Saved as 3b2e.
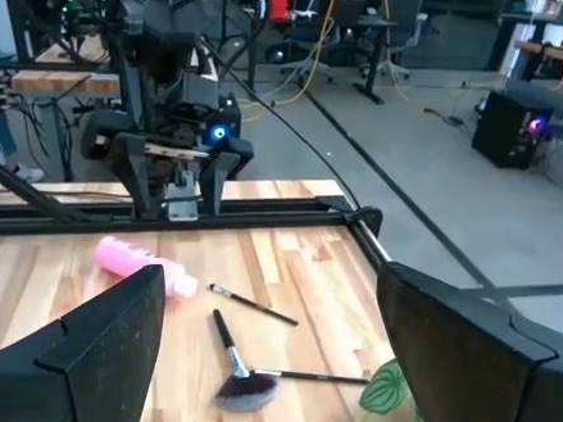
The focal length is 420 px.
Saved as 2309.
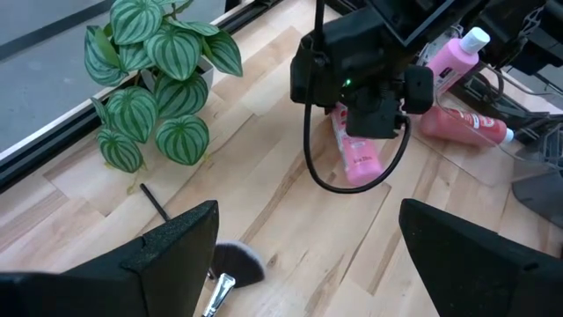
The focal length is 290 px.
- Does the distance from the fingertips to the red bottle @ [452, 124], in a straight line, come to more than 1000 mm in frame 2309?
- No.
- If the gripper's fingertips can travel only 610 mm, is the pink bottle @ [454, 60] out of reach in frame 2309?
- No.
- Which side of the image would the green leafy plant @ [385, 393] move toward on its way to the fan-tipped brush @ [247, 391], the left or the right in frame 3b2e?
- Left.
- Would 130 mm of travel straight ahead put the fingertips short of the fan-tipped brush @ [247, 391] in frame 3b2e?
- Yes.
